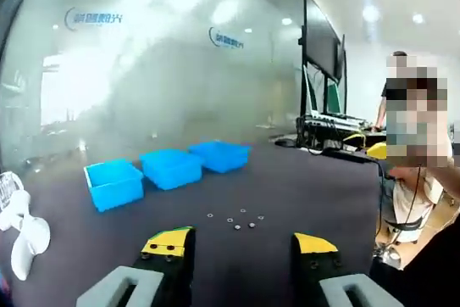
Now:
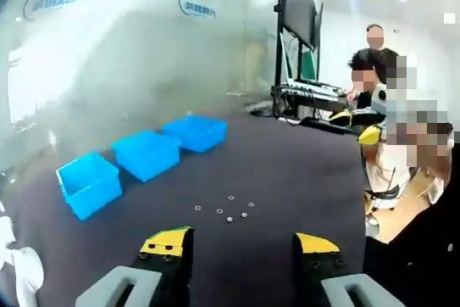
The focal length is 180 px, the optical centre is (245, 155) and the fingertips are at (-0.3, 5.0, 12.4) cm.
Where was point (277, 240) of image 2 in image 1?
[281, 249]
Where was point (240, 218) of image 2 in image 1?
[248, 227]
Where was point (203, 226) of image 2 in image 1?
[211, 230]
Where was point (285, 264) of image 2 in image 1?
[285, 270]
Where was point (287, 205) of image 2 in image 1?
[297, 221]
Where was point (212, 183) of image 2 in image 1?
[228, 198]
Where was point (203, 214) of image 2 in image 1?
[213, 221]
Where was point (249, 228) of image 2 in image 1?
[256, 237]
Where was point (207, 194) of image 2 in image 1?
[221, 206]
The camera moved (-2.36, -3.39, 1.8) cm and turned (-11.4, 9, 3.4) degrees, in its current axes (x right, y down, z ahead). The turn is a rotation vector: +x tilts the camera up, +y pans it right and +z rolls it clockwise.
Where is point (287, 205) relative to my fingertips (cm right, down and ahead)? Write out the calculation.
In image 1: (297, 221)
Lens distortion: too large to triangulate
Depth ~ 28.0 cm
Right of the camera ~ 6.8 cm
Down from the camera ~ 8.2 cm
Offset = (right, down, depth) - fingertips = (6.8, 8.2, 28.0) - (-0.3, 5.0, 12.4) = (7.1, 3.2, 15.6) cm
Is that point where the fingertips would close? no
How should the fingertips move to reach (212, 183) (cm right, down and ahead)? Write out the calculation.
In image 1: (228, 198)
Lens distortion: small
Without the rotation = (228, 198) rotated by (11.4, -9, -3.4) degrees = (201, 164)
Disparity in y = 164 - 183 = -19 px
Pixels from centre = 164 - 155 = 9 px
Depth = (focal length * move down - pixels from centre * move ahead) / disparity = (180 * (-3.39) - 9 * 1.8) / (-19) = (-610.2 - 16.2) / (-19) = -626.4 / (-19) = 33.0 cm
Right of the camera ~ -6.3 cm
Down from the camera ~ 5.3 cm
Offset = (right, down, depth) - fingertips = (-6.3, 5.3, 33.0) - (-0.3, 5.0, 12.4) = (-6.0, 0.3, 20.6) cm
Is that point where the fingertips would close? no
